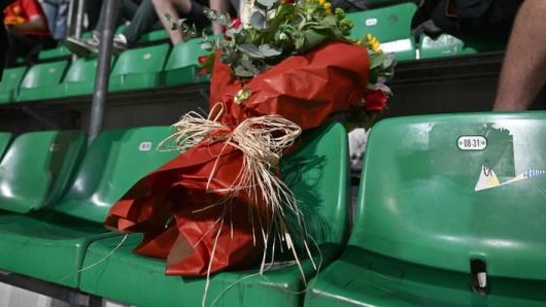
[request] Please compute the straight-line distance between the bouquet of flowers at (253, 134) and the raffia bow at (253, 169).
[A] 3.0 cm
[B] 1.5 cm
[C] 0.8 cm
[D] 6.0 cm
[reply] D
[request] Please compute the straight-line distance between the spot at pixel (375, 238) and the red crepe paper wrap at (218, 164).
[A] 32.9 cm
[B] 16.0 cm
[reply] A
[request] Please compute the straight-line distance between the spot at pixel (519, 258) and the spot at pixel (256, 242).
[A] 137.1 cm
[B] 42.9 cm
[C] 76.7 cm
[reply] B
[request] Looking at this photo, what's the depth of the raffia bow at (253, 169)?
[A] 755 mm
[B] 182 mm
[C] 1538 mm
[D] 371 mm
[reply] A
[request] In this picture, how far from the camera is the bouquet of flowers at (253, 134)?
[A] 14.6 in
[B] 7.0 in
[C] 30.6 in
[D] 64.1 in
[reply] C
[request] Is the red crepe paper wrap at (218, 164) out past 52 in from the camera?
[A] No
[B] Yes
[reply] A
